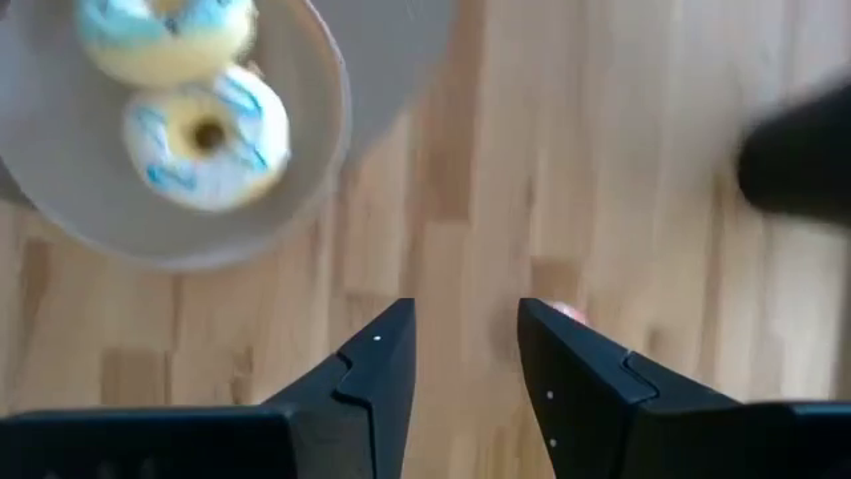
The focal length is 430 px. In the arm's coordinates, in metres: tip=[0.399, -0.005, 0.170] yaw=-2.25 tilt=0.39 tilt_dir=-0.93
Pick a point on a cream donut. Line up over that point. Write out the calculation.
Cream donut: at (168, 32)
Spot straight below the gripper: (418, 275)
Offset right in the image ≈ -0.126 m
Offset up in the image ≈ 0.119 m
Image right, in the arm's axes = (cos(yaw), sin(yaw)) = (cos(-2.25), sin(-2.25)) = (-0.628, -0.778)
Image up, in the arm's axes = (-sin(yaw), cos(yaw)) = (0.778, -0.628)
Move = offset right · image right + offset up · image up = -0.126 · (-0.628, -0.778) + 0.119 · (0.778, -0.628) = (0.172, 0.023) m
Target = tip + move = (0.399, -0.005) + (0.172, 0.023) = (0.571, 0.018) m
Length of the move = √(0.172² + 0.023²) = 0.174 m
Already lined up (within 0.02 m)? 0.174 ≥ 0.02, so no
